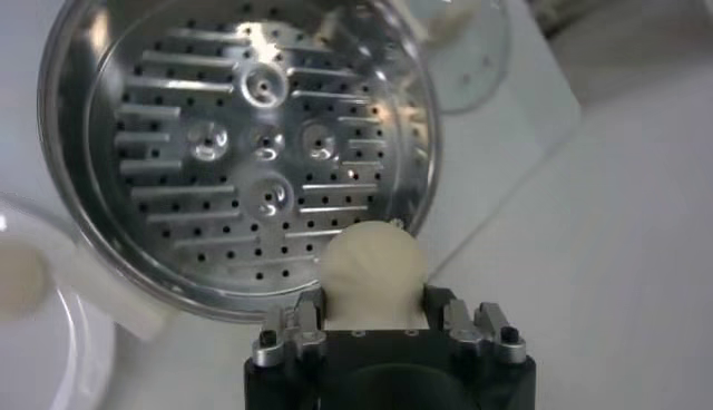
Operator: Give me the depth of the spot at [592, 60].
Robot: 96.0 centimeters
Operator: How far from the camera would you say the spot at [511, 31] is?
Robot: 64.5 centimeters
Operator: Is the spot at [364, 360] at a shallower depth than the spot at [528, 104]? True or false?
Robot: true
